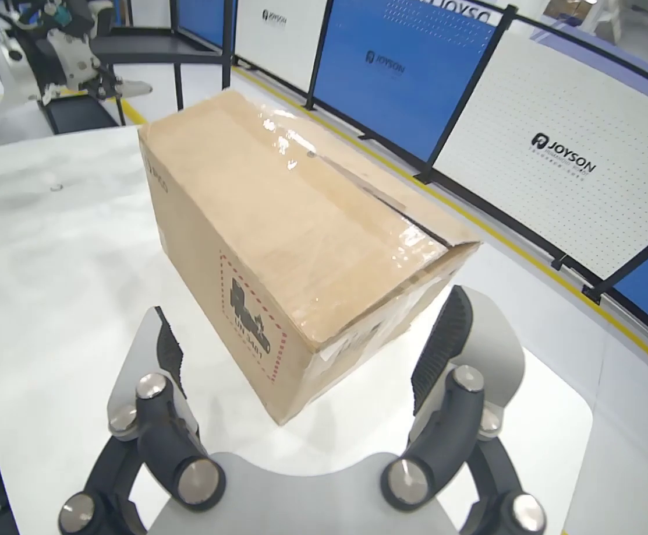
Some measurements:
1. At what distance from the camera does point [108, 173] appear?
49.0 centimeters
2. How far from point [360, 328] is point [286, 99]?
314.2 centimeters
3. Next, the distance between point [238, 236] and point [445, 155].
245.9 centimeters
